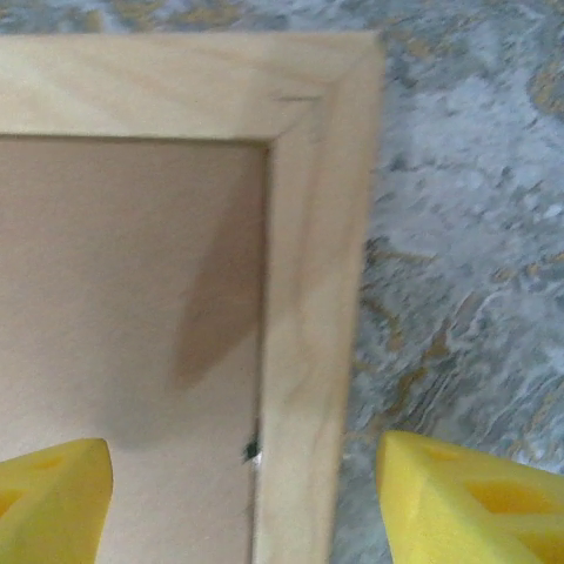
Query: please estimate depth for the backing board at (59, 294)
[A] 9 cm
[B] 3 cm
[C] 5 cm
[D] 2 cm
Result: A
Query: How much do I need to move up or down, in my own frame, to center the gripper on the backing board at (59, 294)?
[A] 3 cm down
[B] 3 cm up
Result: B
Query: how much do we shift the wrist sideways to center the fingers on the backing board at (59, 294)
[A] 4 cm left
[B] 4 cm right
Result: A
